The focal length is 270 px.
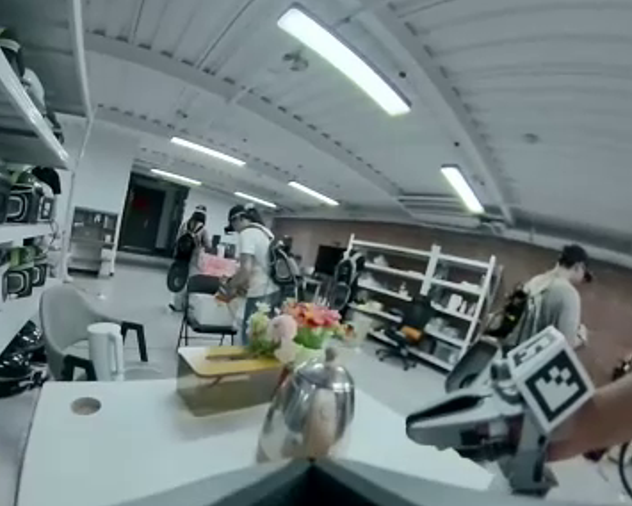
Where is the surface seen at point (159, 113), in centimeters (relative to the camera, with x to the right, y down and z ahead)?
(-233.7, -228.8, 379.5)

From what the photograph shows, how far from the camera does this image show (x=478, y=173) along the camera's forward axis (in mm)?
3421

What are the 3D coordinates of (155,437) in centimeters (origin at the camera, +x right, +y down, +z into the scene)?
(-27.1, 29.3, 33.1)

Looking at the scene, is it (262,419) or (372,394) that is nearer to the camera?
(262,419)

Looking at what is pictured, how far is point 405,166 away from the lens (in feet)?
13.365

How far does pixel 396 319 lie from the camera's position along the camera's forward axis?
452.5 centimetres

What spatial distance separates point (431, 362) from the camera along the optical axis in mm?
4193

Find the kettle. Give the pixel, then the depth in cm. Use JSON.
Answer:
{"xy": [305, 405], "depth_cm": 33.5}

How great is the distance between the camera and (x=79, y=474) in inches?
7.90

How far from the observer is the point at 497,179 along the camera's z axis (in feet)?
10.273

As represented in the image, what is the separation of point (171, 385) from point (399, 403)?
266.6cm

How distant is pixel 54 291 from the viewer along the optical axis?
0.833m

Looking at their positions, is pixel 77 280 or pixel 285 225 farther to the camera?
pixel 285 225

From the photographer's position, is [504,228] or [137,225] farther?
[137,225]

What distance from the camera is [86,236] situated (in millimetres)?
4198

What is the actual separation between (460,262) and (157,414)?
4737mm

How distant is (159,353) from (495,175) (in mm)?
4244

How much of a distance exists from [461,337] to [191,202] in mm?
5623
